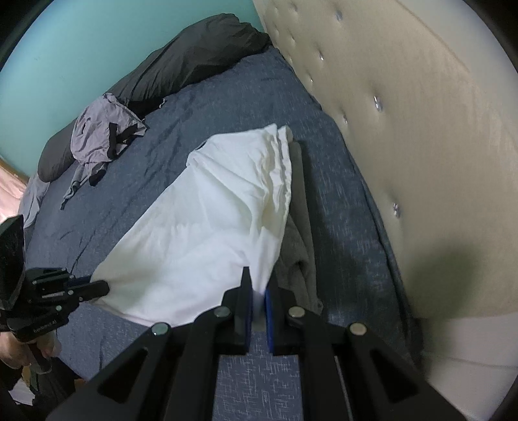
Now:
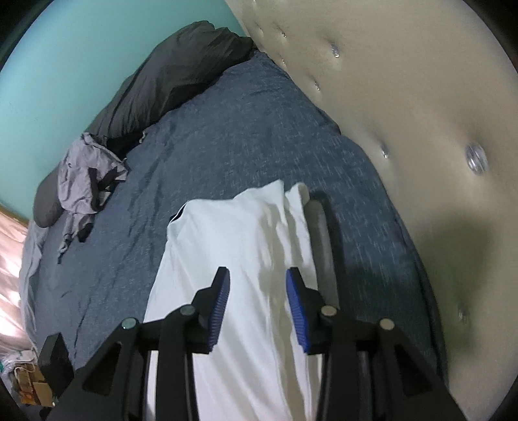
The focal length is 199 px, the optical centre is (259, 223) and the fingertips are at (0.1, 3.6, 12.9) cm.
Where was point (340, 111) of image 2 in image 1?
[323, 96]
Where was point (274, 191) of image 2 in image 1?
[270, 130]
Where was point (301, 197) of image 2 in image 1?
[287, 135]
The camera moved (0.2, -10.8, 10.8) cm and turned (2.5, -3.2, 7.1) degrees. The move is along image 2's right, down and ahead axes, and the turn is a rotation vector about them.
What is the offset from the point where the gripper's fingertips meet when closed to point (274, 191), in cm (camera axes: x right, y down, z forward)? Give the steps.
Same point in image 1: (270, 130)
Lens distortion: too large to triangulate
Depth ~ 20.0 cm
Right of the camera = (x - centre x) * depth / focal length = (274 - 259) * 20.0 / 199 = 1.5 cm
Down from the camera = (y - centre y) * depth / focal length = (191 - 223) * 20.0 / 199 = -3.2 cm
From the fingertips = (right, down, depth) - fingertips = (1.5, -3.2, 20.0) - (0.1, 3.6, 12.9) = (1.4, -6.8, 7.1) cm
Between the fingers? no
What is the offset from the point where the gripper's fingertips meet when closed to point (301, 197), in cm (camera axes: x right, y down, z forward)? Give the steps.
Same point in image 1: (287, 135)
Lens distortion: too large to triangulate
Depth ~ 18.9 cm
Right of the camera = (x - centre x) * depth / focal length = (301 - 259) * 18.9 / 199 = 4.0 cm
Down from the camera = (y - centre y) * depth / focal length = (197 - 223) * 18.9 / 199 = -2.5 cm
From the fingertips = (right, down, depth) - fingertips = (4.0, -2.5, 18.9) - (0.1, 3.6, 12.9) = (3.9, -6.1, 6.0) cm
Between the fingers? no
